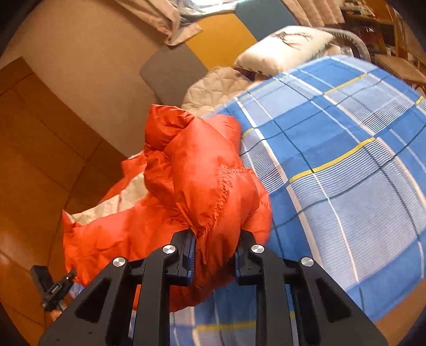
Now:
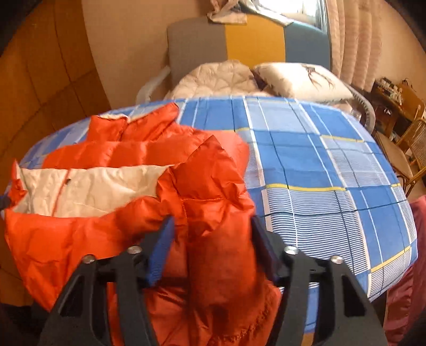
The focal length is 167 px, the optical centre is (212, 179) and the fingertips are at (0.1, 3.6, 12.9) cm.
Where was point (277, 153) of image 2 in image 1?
[289, 138]
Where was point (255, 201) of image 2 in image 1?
[282, 202]
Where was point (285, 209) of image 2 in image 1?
[317, 198]
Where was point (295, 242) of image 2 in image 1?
[340, 231]
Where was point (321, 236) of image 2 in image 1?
[368, 208]
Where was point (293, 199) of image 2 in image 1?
[322, 182]
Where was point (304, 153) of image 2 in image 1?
[316, 122]
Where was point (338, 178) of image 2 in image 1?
[362, 131]
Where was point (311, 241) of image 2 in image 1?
[359, 221]
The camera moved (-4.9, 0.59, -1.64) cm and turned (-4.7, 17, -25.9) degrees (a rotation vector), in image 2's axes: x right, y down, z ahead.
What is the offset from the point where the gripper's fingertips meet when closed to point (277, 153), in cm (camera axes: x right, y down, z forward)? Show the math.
Match in image 1: (289, 138)
Lens distortion: too large to triangulate
Depth by eye ≈ 29.7 cm
Right of the camera ≈ 12.2 cm
Down from the camera ≈ -4.9 cm
Offset = (right, down, depth) − fingertips = (12.2, -4.9, 29.7) − (0.1, 3.6, 12.9) = (12.1, -8.5, 16.8) cm
Between the fingers? no
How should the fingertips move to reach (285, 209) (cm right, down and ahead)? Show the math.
Match in image 1: (317, 198)
Lens distortion: too large to triangulate
Depth by eye ≈ 21.7 cm
Right of the camera ≈ 10.3 cm
Down from the camera ≈ 4.3 cm
Offset = (right, down, depth) − fingertips = (10.3, 4.3, 21.7) − (0.1, 3.6, 12.9) = (10.2, 0.7, 8.8) cm
Between the fingers? no
